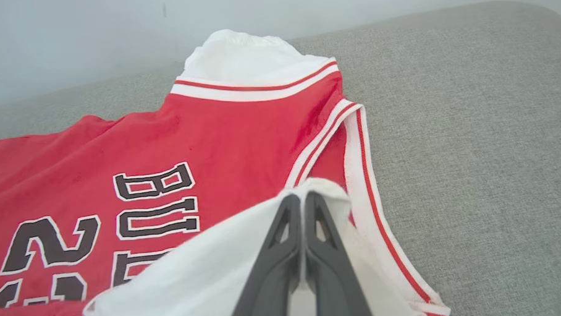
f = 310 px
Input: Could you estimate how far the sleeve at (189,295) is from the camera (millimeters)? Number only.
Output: 124
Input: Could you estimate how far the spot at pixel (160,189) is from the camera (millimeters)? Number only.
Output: 241
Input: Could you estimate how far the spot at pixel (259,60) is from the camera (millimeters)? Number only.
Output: 304
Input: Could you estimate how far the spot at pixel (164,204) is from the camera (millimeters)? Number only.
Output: 232
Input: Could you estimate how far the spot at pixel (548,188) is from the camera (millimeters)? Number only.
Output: 185
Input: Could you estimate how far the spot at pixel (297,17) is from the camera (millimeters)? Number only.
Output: 484
